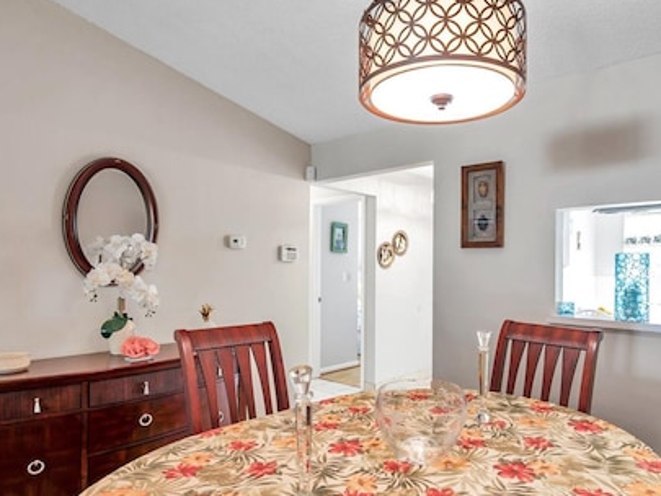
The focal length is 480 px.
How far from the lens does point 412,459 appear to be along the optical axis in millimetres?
1174

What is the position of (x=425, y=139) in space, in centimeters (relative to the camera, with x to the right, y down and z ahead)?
(66, -74, 327)

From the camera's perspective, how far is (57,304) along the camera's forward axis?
9.28ft

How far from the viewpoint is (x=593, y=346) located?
169 cm

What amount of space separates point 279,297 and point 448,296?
142 centimetres

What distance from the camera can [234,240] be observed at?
3590mm

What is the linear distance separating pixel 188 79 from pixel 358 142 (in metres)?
1.25

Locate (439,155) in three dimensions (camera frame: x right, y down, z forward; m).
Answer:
(0.74, -0.61, 3.18)

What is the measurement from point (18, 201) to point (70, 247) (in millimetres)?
330

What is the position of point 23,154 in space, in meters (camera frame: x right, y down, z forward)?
(-1.60, -0.49, 2.76)

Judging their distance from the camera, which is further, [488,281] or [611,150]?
[488,281]

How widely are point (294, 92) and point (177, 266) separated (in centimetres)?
140

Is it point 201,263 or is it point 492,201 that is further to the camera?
point 201,263

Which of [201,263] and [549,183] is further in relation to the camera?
[201,263]

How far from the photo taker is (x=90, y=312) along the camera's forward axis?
294 centimetres

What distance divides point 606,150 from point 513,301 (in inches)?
38.0

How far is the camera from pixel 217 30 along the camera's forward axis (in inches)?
110

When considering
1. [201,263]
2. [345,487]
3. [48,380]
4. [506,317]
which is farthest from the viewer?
[201,263]

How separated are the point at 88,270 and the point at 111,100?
1026 millimetres

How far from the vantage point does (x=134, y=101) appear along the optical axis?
10.4 feet

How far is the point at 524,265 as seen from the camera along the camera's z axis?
8.87 feet

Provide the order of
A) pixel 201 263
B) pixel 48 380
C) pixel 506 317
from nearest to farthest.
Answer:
pixel 48 380, pixel 506 317, pixel 201 263

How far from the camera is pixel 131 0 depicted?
2.69 meters
